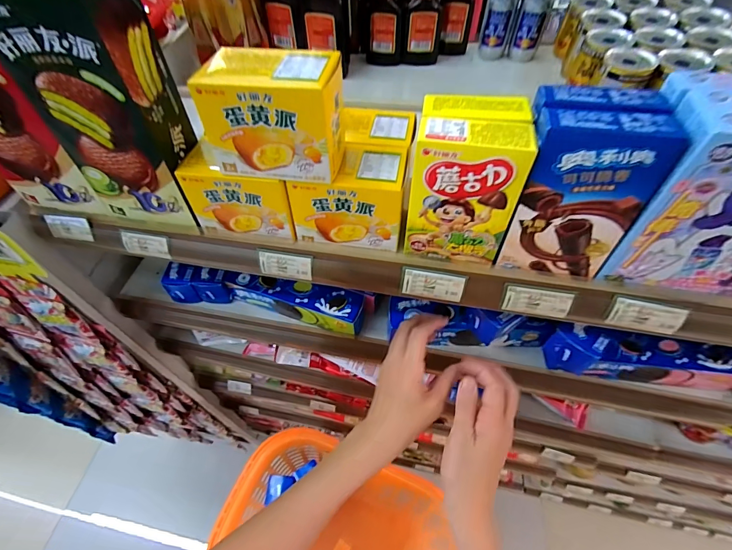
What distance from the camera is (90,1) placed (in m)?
0.231

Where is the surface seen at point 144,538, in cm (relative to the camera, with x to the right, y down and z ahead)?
(-86.7, 101.9, 143.1)

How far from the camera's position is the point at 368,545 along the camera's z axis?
81.8 centimetres

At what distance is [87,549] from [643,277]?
1.843 m

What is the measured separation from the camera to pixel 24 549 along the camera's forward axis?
1.081m

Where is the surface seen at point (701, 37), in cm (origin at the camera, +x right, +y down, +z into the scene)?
(47.4, -33.9, 54.5)

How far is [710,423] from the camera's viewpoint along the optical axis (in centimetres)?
54.6

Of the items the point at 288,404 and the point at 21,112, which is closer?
the point at 21,112

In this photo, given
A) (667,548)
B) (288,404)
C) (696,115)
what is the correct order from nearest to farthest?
(696,115) → (288,404) → (667,548)

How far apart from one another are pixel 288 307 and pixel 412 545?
627 millimetres

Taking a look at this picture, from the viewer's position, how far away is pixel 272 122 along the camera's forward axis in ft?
0.922

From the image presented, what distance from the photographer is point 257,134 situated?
293mm

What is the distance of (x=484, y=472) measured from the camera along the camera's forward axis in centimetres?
36.4

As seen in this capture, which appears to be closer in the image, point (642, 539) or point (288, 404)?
point (288, 404)

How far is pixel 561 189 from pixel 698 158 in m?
0.078

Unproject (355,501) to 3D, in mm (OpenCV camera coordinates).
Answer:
(-28, 503, 851)

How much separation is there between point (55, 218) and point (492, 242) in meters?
0.479

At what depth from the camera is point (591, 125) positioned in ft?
0.853

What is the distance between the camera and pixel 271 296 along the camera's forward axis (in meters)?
0.528

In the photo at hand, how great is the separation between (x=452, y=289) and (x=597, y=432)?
1.410 feet

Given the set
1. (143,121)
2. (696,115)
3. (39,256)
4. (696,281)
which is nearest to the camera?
(696,115)

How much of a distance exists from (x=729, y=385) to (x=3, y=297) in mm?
962

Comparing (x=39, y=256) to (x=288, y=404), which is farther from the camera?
(x=288, y=404)
